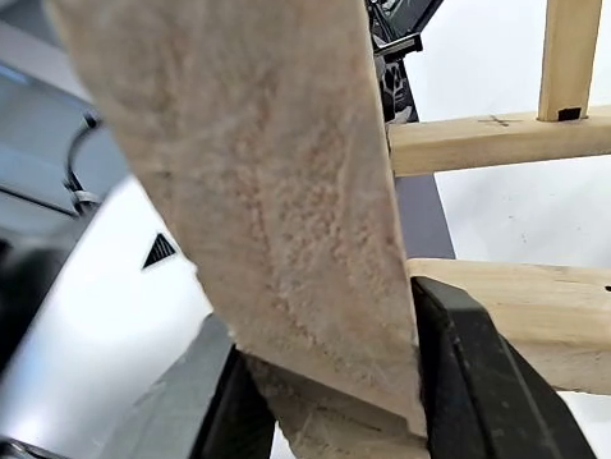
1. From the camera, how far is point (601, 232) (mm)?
The camera is 283 millimeters from point (601, 232).
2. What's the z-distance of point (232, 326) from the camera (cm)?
That's 6.4 centimeters.
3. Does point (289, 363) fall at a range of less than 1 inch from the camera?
No.
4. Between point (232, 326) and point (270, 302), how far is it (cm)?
approx 0.8 centimeters
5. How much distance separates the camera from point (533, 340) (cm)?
That's 10.0 centimeters.
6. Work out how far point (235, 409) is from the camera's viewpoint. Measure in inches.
I'd estimate 2.3 inches.
